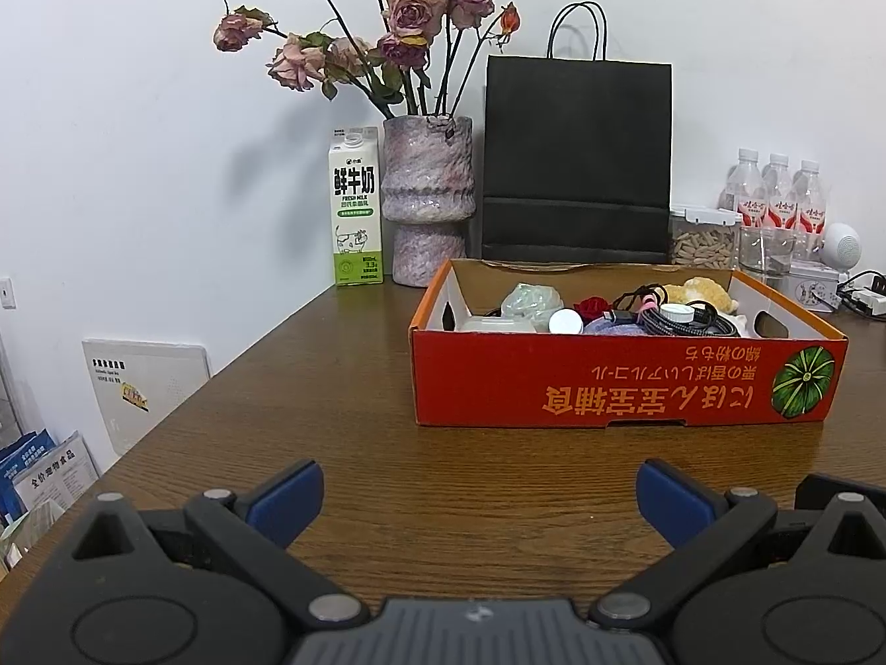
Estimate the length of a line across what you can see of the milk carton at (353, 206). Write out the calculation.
Real size ≈ 7.2 cm
Edge pixels: (331, 207), (380, 206)
Size in the image = √((380 − 331)² + (207 − 206)²) = 49 px
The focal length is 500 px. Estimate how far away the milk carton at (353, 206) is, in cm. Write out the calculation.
Distance from the camera = focal length × real size ÷ size in the image = 500 × 7.2 ÷ 49 = 73.5 cm
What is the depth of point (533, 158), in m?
0.63
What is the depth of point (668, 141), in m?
0.59
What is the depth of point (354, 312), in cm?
59.6
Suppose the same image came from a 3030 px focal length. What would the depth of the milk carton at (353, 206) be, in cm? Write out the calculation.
Distance from the camera = focal length × real size ÷ size in the image = 3030 × 7.2 ÷ 49 = 445.2 cm
